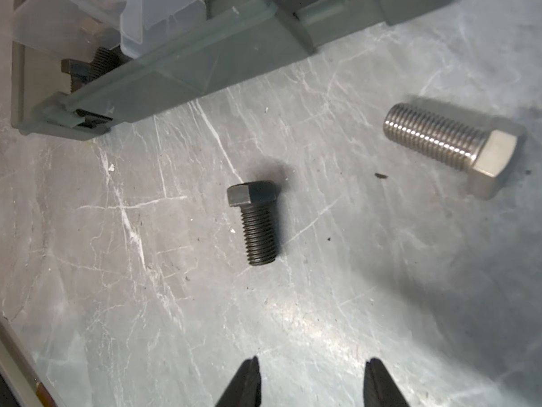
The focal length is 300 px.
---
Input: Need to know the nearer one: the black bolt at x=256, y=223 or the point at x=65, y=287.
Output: the black bolt at x=256, y=223
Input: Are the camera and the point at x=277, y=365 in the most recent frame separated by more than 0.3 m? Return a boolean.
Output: false
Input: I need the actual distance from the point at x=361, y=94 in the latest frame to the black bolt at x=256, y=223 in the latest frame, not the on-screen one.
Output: 0.079 m
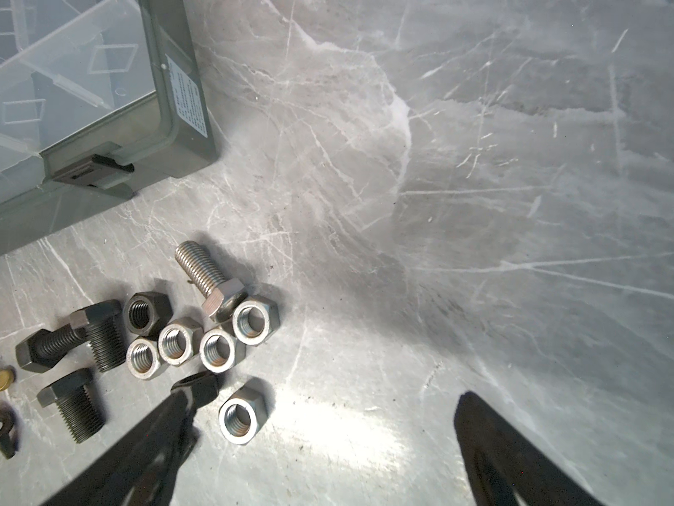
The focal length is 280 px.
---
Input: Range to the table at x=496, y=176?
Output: 0.149 m
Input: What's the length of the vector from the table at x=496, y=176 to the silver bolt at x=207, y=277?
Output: 0.164 m
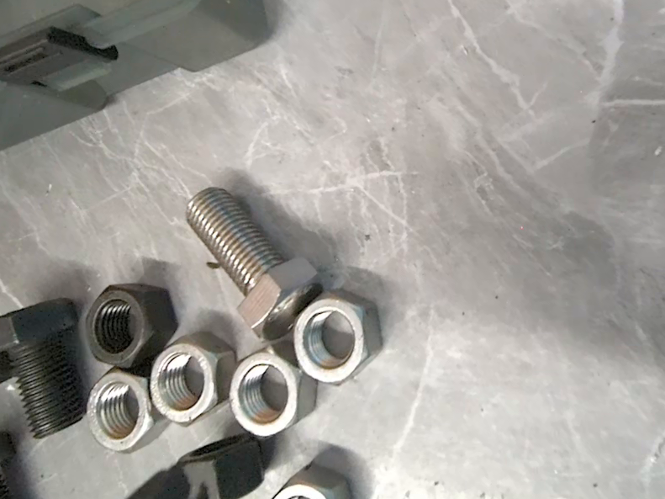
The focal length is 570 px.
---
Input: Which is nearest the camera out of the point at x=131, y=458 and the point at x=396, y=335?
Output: the point at x=396, y=335
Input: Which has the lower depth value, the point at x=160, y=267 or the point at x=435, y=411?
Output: the point at x=435, y=411
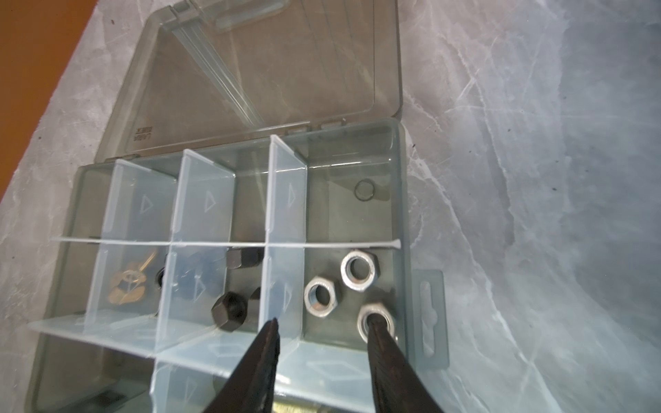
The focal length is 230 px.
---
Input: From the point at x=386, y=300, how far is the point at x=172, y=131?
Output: 0.270 m
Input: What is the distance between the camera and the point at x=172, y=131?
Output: 0.258 m
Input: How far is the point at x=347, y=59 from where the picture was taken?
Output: 0.202 m
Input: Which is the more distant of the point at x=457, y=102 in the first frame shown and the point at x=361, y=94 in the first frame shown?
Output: the point at x=361, y=94 in the first frame shown
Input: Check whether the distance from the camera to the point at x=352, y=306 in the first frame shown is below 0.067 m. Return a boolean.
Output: false
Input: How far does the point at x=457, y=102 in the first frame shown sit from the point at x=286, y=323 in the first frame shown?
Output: 0.130 m
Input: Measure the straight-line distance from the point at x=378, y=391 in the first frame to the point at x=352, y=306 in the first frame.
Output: 0.068 m
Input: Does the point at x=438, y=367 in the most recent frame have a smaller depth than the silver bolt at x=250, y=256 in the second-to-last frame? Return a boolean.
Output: true
